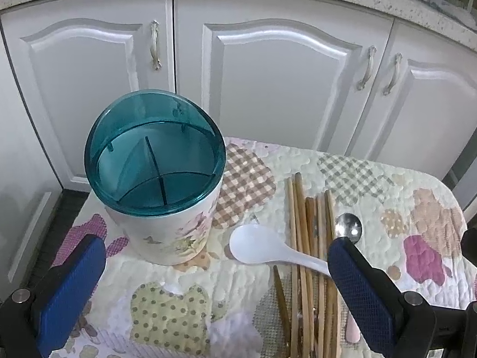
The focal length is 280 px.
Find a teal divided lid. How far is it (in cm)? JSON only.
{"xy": [153, 148], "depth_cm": 27.7}
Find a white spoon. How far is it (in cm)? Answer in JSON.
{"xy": [253, 244], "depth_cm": 30.5}
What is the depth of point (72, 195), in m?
0.923
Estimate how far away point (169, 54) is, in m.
0.532
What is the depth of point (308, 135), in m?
0.659
